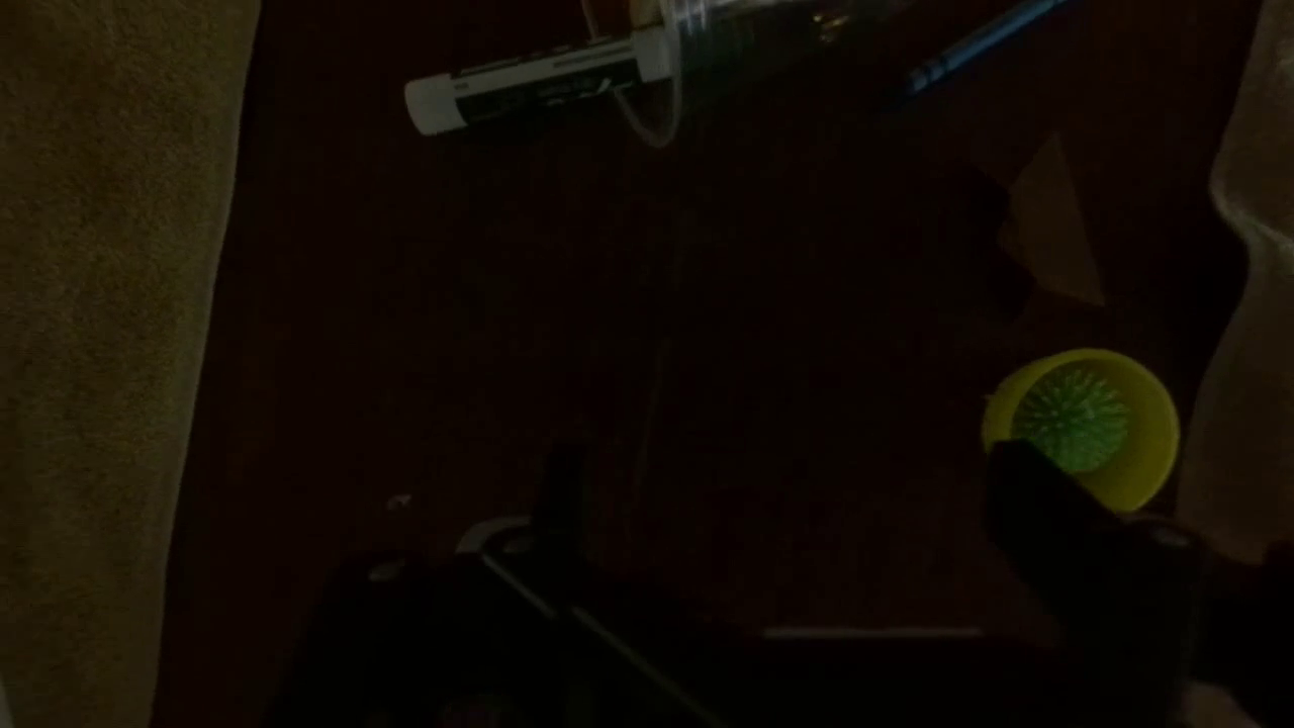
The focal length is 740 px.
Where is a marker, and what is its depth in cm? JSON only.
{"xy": [563, 74], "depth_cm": 25.3}
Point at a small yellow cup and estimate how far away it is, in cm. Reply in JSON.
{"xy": [1125, 481], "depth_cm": 24.8}
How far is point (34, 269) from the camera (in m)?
0.27
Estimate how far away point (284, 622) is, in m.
0.29
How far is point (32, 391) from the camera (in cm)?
27.0
